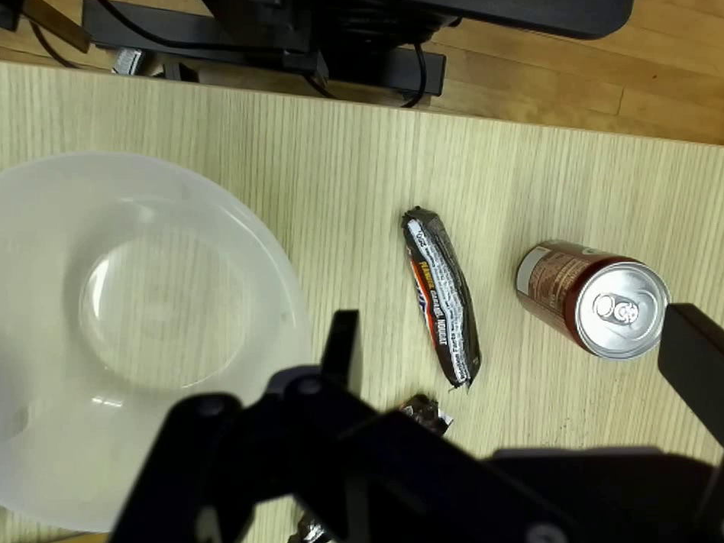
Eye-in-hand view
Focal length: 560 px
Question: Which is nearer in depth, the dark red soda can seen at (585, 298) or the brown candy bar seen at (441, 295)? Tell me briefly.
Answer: the dark red soda can

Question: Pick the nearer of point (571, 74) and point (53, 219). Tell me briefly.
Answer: Should be point (53, 219).

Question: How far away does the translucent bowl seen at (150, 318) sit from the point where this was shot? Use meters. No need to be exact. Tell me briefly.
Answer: 0.38 metres or so.

